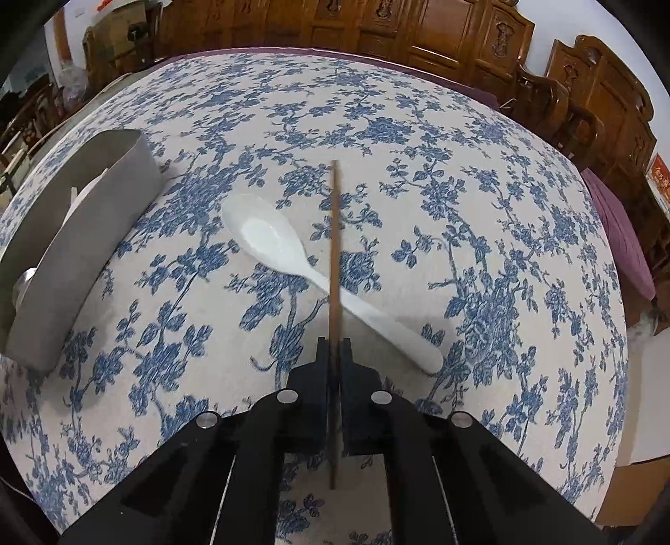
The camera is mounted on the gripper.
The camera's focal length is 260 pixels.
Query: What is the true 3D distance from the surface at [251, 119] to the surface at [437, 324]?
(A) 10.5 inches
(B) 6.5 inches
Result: A
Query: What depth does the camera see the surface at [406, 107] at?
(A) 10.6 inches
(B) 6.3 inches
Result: A
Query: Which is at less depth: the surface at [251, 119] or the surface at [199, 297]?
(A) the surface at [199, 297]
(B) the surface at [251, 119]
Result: A
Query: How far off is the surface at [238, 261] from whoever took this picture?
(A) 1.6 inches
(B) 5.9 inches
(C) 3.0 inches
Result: B
